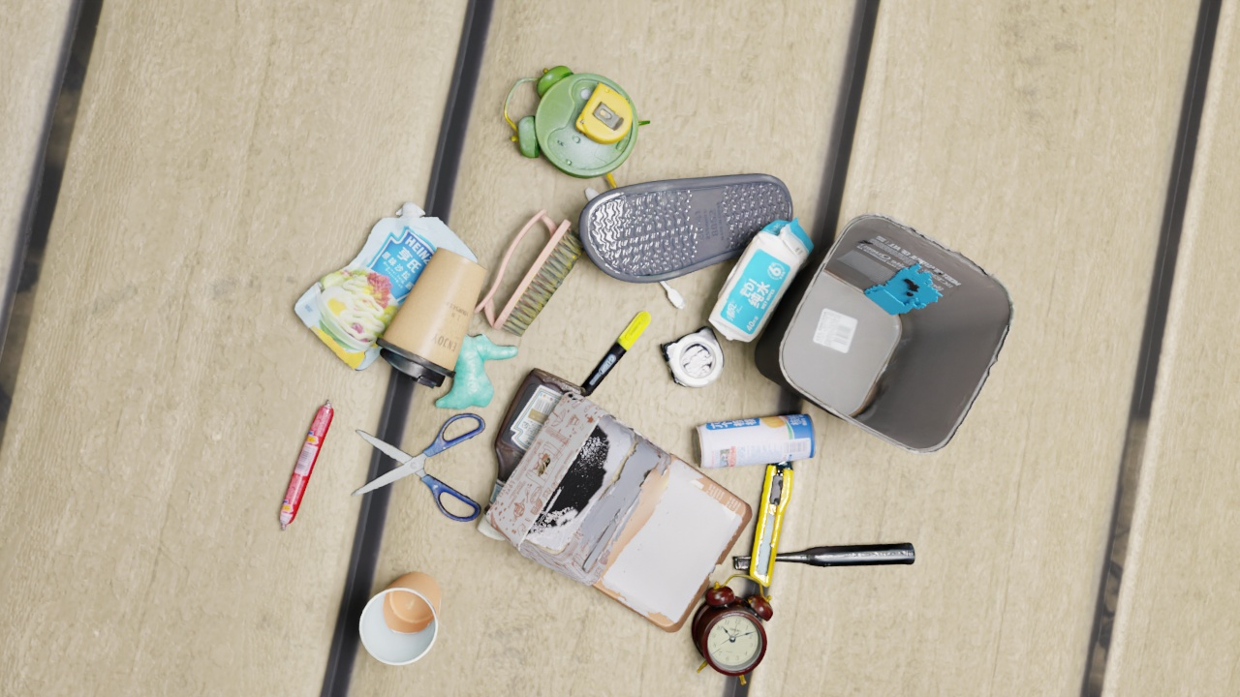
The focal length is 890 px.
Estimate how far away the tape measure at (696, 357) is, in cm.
103.6
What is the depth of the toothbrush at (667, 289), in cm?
104.4
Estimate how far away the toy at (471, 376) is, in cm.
101.6
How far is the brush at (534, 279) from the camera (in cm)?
100.8
